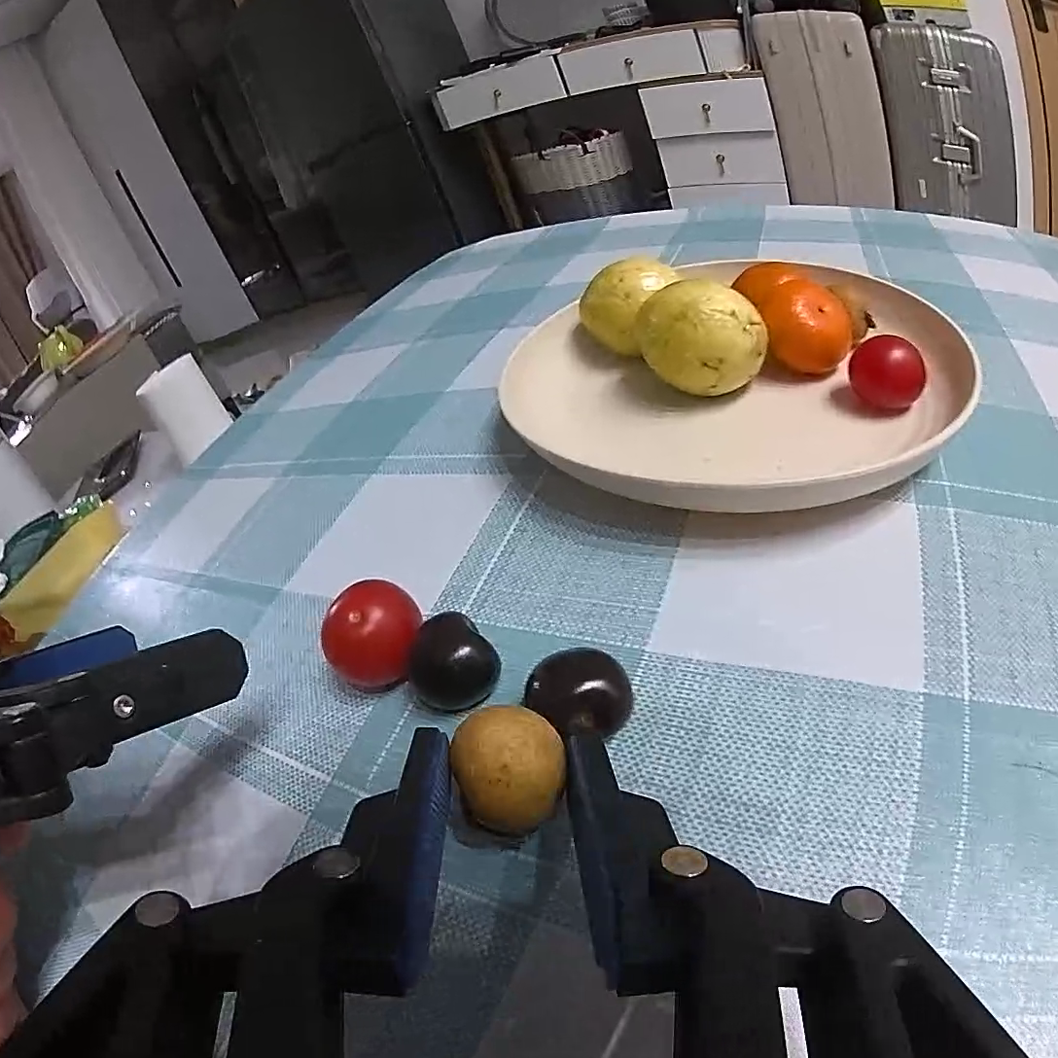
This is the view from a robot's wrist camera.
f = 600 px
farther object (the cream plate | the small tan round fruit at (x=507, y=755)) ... cream plate
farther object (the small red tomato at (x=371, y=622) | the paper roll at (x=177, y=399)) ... paper roll
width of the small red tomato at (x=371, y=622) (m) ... 0.03
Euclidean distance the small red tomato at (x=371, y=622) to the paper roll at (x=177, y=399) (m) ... 0.54
